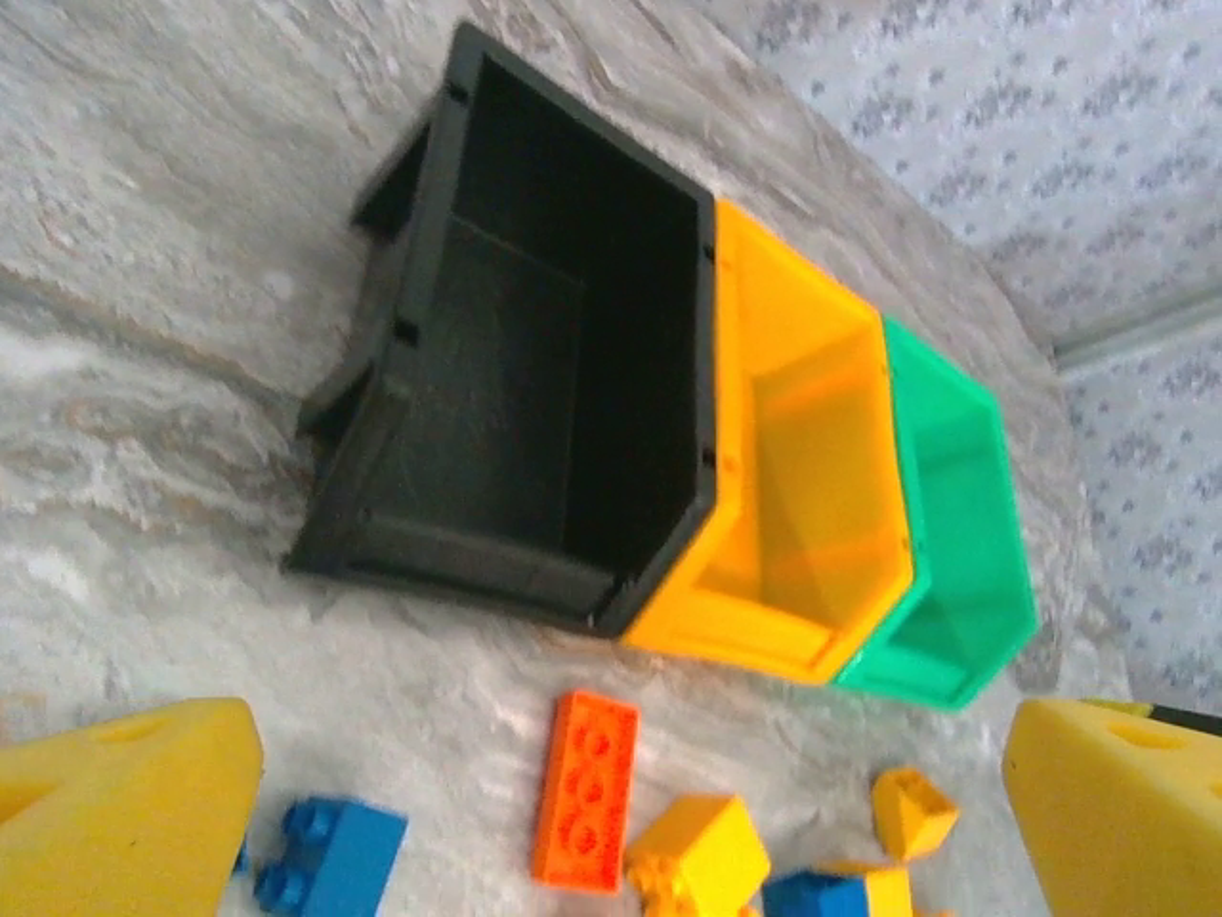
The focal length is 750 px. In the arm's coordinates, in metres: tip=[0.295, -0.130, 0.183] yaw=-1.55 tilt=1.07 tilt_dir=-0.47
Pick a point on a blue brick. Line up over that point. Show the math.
Blue brick: pixel (325, 854)
Spot straight below the gripper: (243, 775)
Error right in the image ~ 0.016 m
Error up in the image ~ -0.019 m
Image right, in the arm's axes = (cos(yaw), sin(yaw)) = (cos(-1.55), sin(-1.55)) = (0.021, -1.000)
Image up, in the arm's axes = (-sin(yaw), cos(yaw)) = (1.000, 0.021)
Move = error right * image right + error up * image up = 0.016 * (0.021, -1.000) + (-0.019) * (1.000, 0.021) = (-0.019, -0.016) m
Target = tip + move = (0.295, -0.130) + (-0.019, -0.016) = (0.276, -0.146) m
Distance to move = sqrt((-0.019)**2 + (-0.016)**2) = 0.025 m
Lined up to begin with (within 0.02 m)? 0.025 >= 0.02, so no
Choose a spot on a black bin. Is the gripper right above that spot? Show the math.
Black bin: pixel (516, 325)
Spot straight below the gripper: (243, 775)
Error right in the image ~ 0.073 m
Error up in the image ~ 0.181 m
Image right, in the arm's axes = (cos(yaw), sin(yaw)) = (cos(-1.55), sin(-1.55)) = (0.021, -1.000)
Image up, in the arm's axes = (-sin(yaw), cos(yaw)) = (1.000, 0.021)
Move = error right * image right + error up * image up = 0.073 * (0.021, -1.000) + 0.181 * (1.000, 0.021) = (0.183, -0.069) m
Target = tip + move = (0.295, -0.130) + (0.183, -0.069) = (0.478, -0.199) m
Distance to move = sqrt(0.183**2 + (-0.069)**2) = 0.196 m
Lined up (within 0.02 m)? 0.196 >= 0.02, so no
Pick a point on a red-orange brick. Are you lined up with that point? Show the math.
Red-orange brick: pixel (589, 789)
Spot straight below the gripper: (243, 775)
Error right in the image ~ 0.118 m
Error up in the image ~ -0.001 m
Image right, in the arm's axes = (cos(yaw), sin(yaw)) = (cos(-1.55), sin(-1.55)) = (0.021, -1.000)
Image up, in the arm's axes = (-sin(yaw), cos(yaw)) = (1.000, 0.021)
Move = error right * image right + error up * image up = 0.118 * (0.021, -1.000) + (-0.001) * (1.000, 0.021) = (0.001, -0.118) m
Target = tip + move = (0.295, -0.130) + (0.001, -0.118) = (0.296, -0.248) m
Distance to move = sqrt(0.001**2 + (-0.118)**2) = 0.118 m
Lined up (within 0.02 m)? 0.118 >= 0.02, so no
